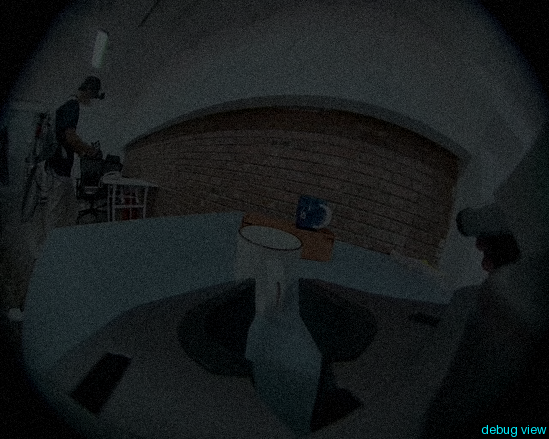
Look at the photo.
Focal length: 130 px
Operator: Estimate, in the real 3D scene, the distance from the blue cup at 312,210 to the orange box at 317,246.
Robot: 9.1 centimeters.
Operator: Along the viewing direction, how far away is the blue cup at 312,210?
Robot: 30.7 centimeters.
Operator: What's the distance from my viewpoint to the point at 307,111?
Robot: 59.4 centimeters.
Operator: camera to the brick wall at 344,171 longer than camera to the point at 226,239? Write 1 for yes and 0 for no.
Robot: 1
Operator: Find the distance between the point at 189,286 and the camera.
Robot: 14.6 centimeters.
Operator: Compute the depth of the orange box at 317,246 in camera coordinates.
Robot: 31.6 centimeters.
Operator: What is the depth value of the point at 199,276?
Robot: 17.1 centimeters.
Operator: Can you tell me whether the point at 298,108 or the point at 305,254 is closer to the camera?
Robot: The point at 305,254.
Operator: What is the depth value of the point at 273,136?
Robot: 67.3 centimeters.
